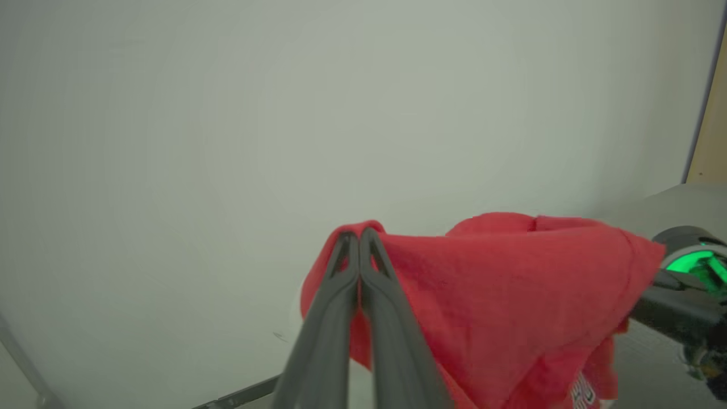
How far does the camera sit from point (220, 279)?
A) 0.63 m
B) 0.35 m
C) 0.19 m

A

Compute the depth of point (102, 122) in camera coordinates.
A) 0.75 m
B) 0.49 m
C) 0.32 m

B

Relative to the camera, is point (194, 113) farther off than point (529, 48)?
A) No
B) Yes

A

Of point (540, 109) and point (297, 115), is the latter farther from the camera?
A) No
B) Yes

A

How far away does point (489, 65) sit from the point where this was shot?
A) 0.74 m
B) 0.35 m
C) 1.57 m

A

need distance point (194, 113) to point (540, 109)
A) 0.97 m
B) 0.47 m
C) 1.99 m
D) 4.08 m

A

